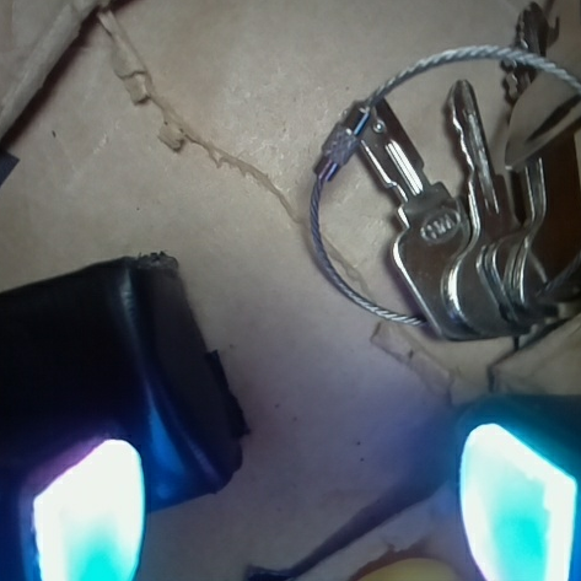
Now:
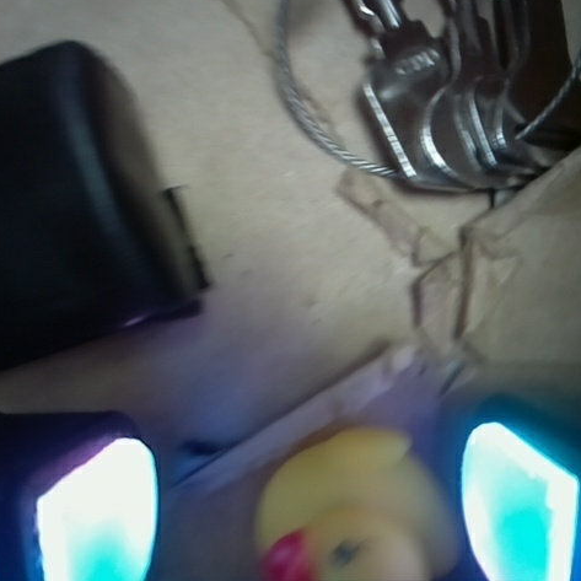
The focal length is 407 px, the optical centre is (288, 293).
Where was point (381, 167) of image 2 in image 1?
[411, 318]
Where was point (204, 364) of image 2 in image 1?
[261, 502]
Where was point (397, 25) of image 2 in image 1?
[419, 192]
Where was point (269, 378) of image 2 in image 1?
[320, 511]
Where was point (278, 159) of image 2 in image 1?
[316, 318]
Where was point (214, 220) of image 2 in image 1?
[261, 377]
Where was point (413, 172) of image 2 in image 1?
[441, 326]
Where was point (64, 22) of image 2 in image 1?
[108, 205]
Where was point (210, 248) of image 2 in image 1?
[260, 402]
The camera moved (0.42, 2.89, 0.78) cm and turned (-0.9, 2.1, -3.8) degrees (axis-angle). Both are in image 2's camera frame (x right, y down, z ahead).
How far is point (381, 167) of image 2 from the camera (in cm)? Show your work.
Match in image 1: (411, 318)
Lens distortion: small
Without the rotation = (411, 318) rotated by (0.9, -2.1, 3.8) degrees = (393, 319)
Shift in y = 319 - 167 = 152 px
Pixels from centre = 319 - 293 = 26 px
Depth = (focal length * move down - pixels from centre * move ahead) / shift = (407 * 2.89 - 26 * 0.78) / 152 = (1176.23 - 20.28) / 152 = 1155.95 / 152 = 7.6 cm
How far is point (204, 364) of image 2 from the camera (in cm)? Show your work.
Match in image 1: (261, 502)
Lens distortion: small
Without the rotation = (261, 502) rotated by (0.9, -2.1, 3.8) degrees = (233, 492)
Shift in y = 492 - 364 = 128 px
Pixels from centre = 492 - 293 = 199 px
Depth = (focal length * move down - pixels from centre * move ahead) / shift = (407 * 2.89 - 199 * 0.78) / 128 = (1176.23 - 155.22) / 128 = 1021.01 / 128 = 8.0 cm
